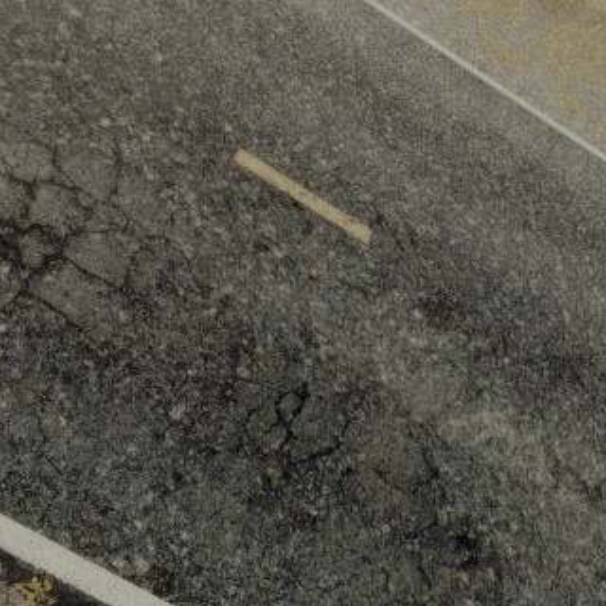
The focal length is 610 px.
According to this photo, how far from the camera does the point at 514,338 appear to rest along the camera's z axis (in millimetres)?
6439

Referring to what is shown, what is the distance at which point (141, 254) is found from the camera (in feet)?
15.4

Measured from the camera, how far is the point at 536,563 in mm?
5581

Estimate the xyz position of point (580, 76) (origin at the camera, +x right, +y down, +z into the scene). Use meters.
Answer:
(4.13, -3.50, 9.92)

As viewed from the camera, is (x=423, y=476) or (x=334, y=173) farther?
(x=334, y=173)

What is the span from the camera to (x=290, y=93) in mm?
6252

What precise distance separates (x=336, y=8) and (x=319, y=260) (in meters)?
3.66

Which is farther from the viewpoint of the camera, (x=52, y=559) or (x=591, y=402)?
(x=591, y=402)

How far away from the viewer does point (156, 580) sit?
4023mm

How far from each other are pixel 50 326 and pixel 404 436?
9.92 ft

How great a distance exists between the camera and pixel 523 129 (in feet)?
26.9

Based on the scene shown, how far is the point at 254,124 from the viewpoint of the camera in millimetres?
5826

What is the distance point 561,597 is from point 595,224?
4.38m

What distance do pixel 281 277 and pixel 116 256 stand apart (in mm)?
1458

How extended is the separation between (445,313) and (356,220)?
47.7 inches

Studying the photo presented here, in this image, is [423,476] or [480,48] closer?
[423,476]

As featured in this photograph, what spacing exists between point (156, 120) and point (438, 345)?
10.8 feet

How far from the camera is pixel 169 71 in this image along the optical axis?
5540mm

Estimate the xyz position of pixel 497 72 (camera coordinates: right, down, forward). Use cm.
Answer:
(262, -323, 880)

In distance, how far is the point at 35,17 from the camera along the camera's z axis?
4978mm

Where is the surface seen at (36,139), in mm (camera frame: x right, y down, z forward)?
(-2178, -1343, 4580)

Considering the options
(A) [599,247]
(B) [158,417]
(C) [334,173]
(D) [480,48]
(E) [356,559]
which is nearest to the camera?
(B) [158,417]

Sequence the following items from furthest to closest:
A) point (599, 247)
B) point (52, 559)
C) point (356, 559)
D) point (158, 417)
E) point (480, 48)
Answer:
point (480, 48)
point (599, 247)
point (356, 559)
point (158, 417)
point (52, 559)
